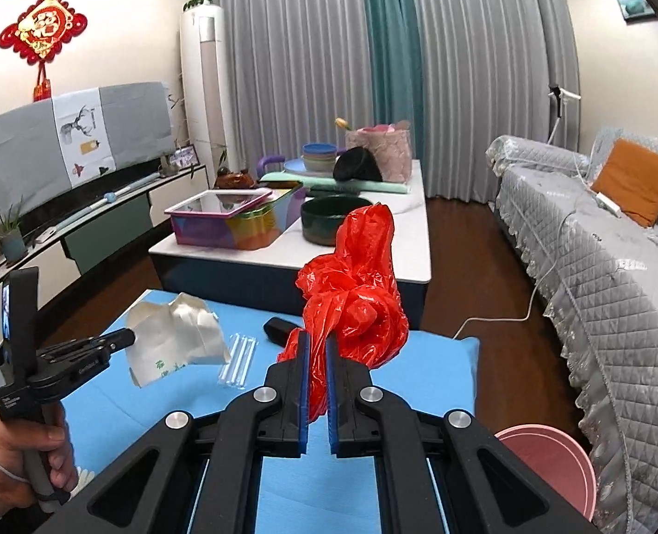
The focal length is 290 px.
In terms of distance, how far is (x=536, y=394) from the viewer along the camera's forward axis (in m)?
0.599

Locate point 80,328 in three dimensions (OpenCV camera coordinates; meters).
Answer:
(-1.129, 0.279, 0.903)

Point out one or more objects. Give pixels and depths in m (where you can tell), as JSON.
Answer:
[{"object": "blue mat", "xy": [433, 366], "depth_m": 0.384}, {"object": "crumpled red plastic bag", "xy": [359, 287]}, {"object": "quilted grey sofa", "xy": [595, 245]}, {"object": "pink bin", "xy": [553, 468]}]

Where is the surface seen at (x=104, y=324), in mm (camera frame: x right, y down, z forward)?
(-990, 253, 951)

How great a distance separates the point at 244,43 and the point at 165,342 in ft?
8.331

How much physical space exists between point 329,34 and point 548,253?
2.065 metres

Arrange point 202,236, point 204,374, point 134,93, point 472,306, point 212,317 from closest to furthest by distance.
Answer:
point 212,317 → point 204,374 → point 202,236 → point 472,306 → point 134,93

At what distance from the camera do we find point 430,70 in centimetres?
159.6

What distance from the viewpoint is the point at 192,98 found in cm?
166.8

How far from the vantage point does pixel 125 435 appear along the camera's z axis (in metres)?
0.270

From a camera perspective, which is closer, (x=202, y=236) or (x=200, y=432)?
(x=200, y=432)

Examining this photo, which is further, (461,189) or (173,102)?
(461,189)

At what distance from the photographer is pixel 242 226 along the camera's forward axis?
49.5cm

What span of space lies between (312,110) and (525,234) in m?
1.759

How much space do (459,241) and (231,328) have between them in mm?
1344

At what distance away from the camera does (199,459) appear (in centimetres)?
6.0

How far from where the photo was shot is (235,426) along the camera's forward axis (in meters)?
0.062

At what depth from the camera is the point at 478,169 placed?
1876 mm
